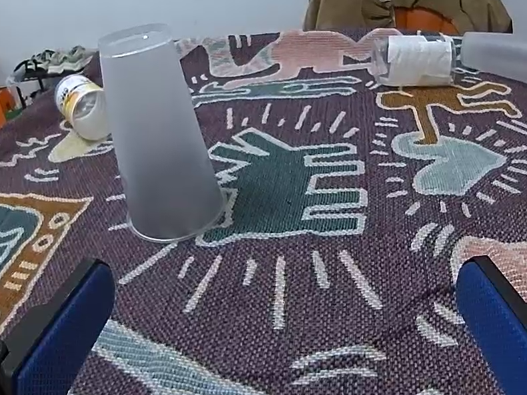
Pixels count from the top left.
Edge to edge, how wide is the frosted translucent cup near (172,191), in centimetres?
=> 6.3
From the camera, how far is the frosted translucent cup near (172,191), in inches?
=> 11.3
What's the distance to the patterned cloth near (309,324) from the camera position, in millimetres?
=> 224
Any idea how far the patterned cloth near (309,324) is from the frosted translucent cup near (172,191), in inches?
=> 5.3
